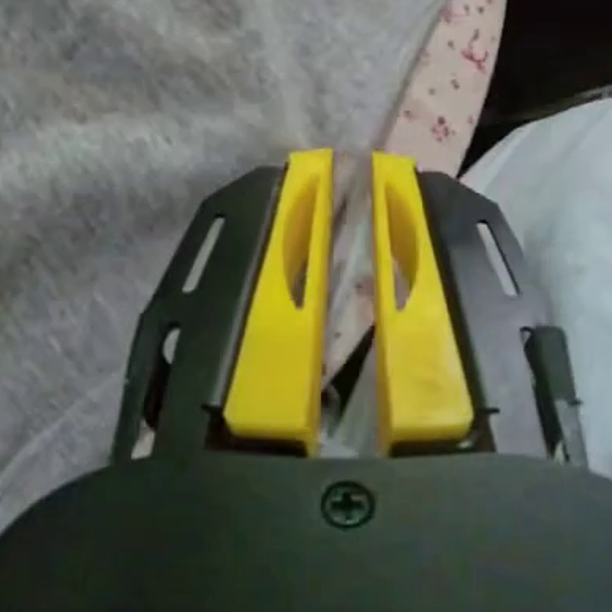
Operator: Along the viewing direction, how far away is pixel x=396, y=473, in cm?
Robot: 5.9
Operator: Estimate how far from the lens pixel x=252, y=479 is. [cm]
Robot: 6.0
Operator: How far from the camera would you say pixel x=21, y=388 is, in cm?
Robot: 15.1
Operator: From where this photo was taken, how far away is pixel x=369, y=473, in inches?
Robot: 2.3
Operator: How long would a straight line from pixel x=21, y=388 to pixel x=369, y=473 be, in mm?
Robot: 145
